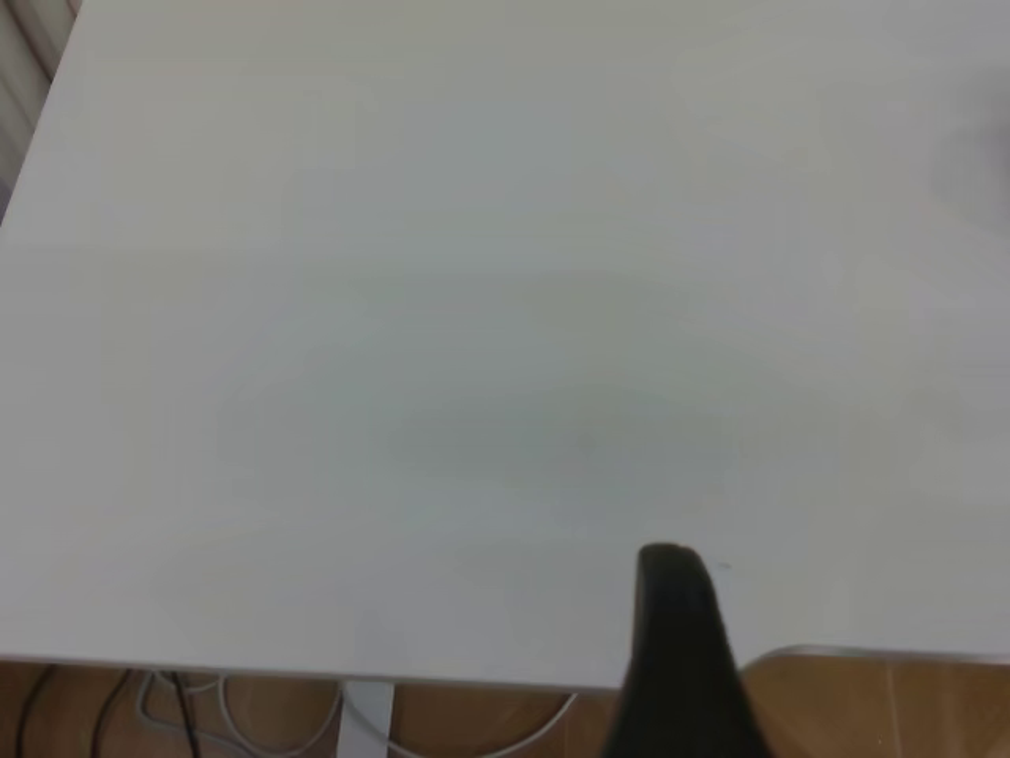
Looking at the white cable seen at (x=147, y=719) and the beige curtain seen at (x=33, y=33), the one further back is the white cable.
